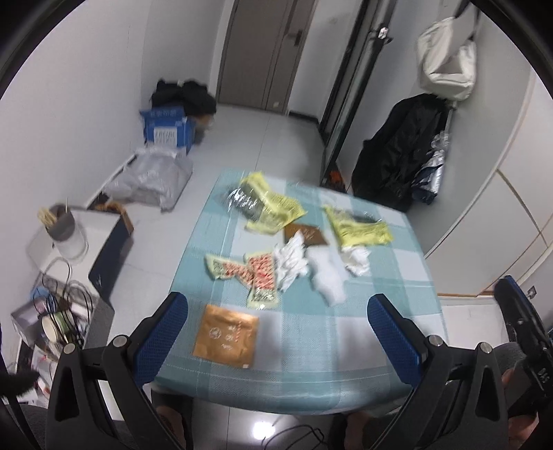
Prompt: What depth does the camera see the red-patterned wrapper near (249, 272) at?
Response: 265 millimeters

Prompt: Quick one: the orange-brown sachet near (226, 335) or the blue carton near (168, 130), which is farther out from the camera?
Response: the blue carton

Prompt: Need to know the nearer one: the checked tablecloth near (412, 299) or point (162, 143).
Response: the checked tablecloth near (412, 299)

